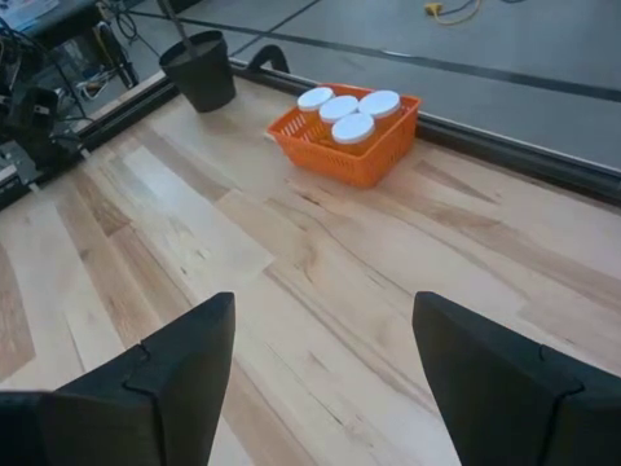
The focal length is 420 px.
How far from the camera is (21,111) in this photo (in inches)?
21.86

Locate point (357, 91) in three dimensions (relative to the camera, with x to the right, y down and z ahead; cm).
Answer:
(5.8, -17.6, 53.0)

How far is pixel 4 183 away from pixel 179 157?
0.371m

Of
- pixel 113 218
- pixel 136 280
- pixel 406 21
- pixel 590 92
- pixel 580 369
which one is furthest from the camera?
pixel 406 21

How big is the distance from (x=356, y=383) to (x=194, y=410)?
0.893 ft

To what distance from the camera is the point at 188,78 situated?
666mm

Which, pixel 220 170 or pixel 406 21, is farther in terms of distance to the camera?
pixel 406 21

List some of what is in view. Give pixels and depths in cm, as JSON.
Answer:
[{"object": "caps", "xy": [352, 127], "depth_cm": 44.3}]

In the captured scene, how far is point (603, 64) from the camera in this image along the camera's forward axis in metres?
1.858

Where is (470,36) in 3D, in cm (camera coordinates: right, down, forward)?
(86.8, -107.0, 234.8)

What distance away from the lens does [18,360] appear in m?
0.445

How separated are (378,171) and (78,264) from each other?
15.76 inches

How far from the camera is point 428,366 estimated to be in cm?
9.8

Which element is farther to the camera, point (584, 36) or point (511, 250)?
point (584, 36)

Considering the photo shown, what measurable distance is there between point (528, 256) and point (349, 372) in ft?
0.578

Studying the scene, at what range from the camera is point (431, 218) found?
1.370 feet

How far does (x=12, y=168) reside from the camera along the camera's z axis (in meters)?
0.789

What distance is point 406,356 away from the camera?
330mm
